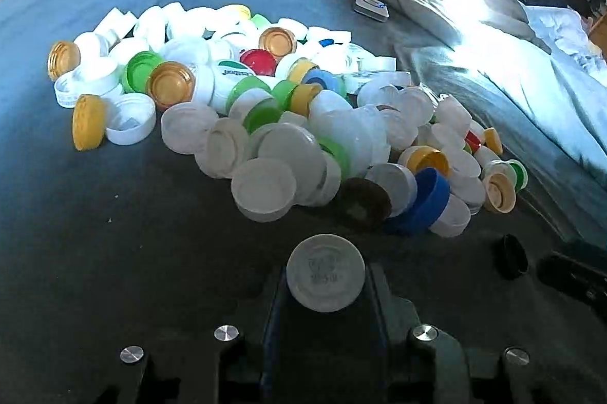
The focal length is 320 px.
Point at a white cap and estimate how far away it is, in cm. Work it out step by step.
Position in the image: (325, 267)
Edges: (286, 273), (365, 273)
Size in pixels = 365 - 286 = 79 px
Real size ~ 2.9 cm
Depth = focal length * real size / size in pixels = 320 * 2.9 / 79 = 11.7 cm
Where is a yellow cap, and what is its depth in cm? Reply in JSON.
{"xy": [91, 110], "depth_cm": 12.5}
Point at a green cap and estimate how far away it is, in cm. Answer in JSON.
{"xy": [250, 82], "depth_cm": 17.7}
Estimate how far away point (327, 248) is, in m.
0.12
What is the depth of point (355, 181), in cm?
15.9
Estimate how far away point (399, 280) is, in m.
0.15
